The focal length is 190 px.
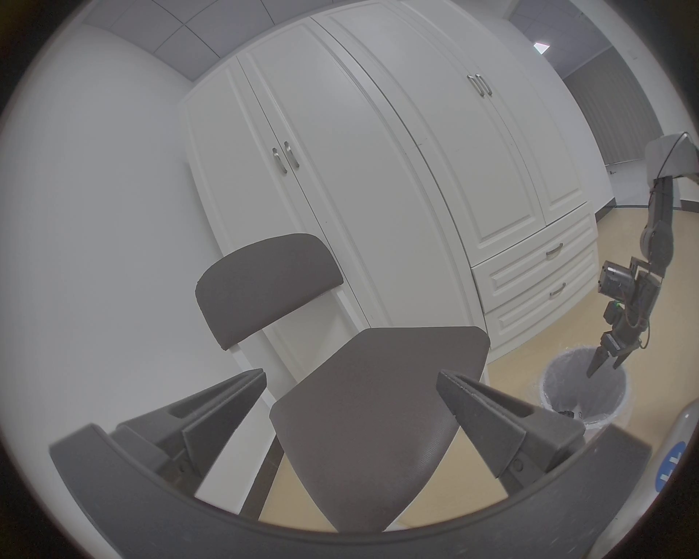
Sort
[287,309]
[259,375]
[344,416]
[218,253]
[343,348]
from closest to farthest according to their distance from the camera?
[259,375] → [344,416] → [287,309] → [343,348] → [218,253]

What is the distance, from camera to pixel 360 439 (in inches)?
8.30

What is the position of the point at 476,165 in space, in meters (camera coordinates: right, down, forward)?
(0.425, -0.389, 0.499)

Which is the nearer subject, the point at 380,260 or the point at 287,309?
the point at 287,309

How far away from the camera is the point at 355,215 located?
57.9 cm

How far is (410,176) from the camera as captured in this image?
1.755ft

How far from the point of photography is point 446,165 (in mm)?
513

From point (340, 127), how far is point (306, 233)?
0.377m

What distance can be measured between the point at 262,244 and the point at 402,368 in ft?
1.465

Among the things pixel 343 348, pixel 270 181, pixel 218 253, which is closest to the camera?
pixel 343 348

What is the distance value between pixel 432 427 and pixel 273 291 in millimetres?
429

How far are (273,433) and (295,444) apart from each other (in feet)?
2.244

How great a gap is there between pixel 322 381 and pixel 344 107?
2.706 ft

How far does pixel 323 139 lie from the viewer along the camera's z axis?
53.1 cm

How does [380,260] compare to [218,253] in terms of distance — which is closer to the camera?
[380,260]

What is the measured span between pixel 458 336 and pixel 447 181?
1.587ft

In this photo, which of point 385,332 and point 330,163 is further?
point 330,163

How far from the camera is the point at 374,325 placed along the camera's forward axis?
652mm

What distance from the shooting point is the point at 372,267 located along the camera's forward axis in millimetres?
610

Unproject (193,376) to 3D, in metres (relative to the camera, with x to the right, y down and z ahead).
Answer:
(-0.566, 0.346, 0.514)

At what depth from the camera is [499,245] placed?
0.546 meters

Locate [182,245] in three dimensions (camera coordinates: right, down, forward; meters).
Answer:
(-0.771, -0.163, 0.686)

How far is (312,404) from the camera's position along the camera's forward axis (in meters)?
0.329
